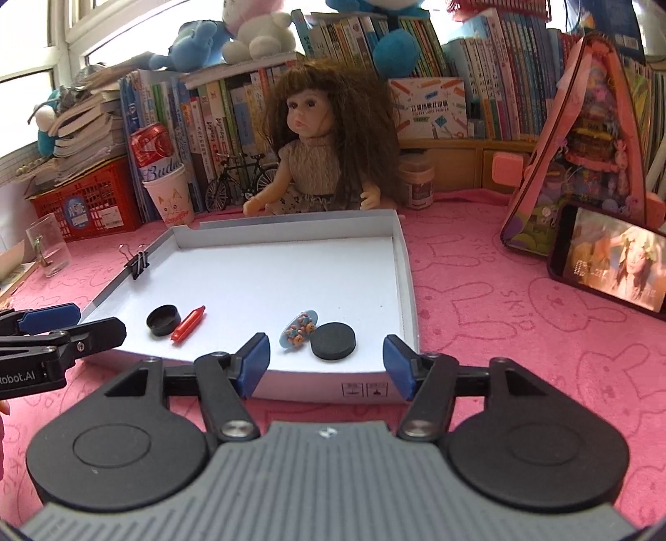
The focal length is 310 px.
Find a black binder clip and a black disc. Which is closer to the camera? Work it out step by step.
Black binder clip: at (137, 264), depth ≈ 31.5 cm
Black disc: at (331, 341), depth ≈ 22.1 cm
Depths: 22.1 < 31.5
Closer: black disc
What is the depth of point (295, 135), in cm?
40.0
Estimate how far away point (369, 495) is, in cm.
3.9
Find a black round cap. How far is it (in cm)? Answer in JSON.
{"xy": [162, 320], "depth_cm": 25.5}
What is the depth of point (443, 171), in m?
0.439
